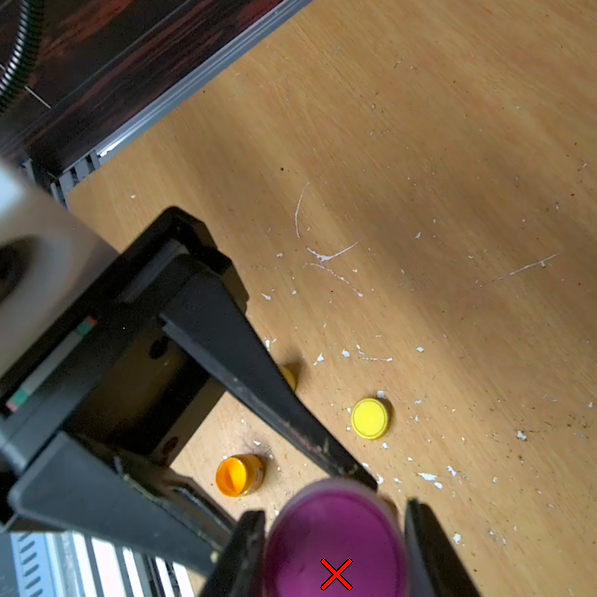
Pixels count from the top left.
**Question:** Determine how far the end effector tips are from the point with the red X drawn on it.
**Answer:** ~1.4 cm

